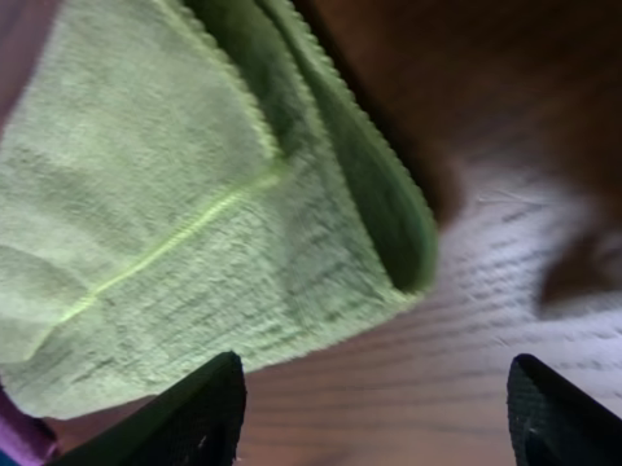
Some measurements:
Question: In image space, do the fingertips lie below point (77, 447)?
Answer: no

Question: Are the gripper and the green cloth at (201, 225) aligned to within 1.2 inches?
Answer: no

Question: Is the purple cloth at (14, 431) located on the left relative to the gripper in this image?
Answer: yes

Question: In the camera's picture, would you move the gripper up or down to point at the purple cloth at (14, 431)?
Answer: down

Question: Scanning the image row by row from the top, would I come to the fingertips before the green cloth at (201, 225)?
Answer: no

